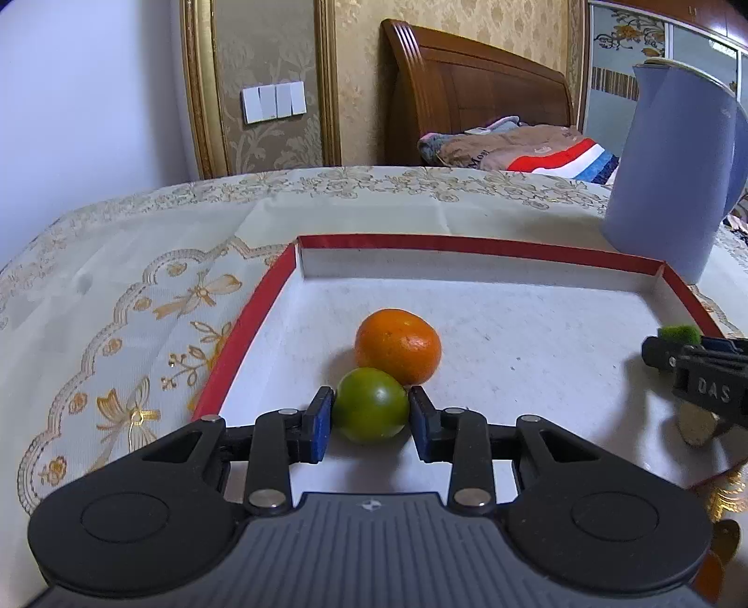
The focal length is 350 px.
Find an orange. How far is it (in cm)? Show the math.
Location: (396, 343)
Endpoints: (358, 328), (438, 362)
Apparent size = sqrt((438 - 358)^2 + (362 - 328)^2) = 87 px
Actual size ≈ 4.3 cm
Depth = focal length * actual size / apparent size = 350 * 4.3 / 87 = 17.3 cm
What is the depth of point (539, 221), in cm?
35.6
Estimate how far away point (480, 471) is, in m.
0.069
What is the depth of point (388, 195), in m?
0.403
